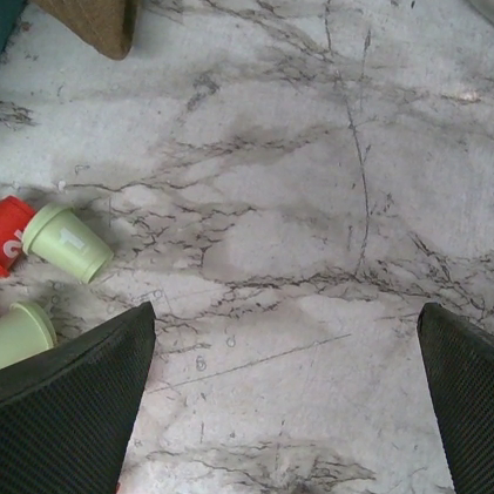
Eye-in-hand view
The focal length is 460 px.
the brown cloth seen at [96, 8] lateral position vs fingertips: Left 108 millimeters
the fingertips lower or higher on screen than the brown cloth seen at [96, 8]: Lower
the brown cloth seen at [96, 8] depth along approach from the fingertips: 199 millimeters
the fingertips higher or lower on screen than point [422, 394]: Higher
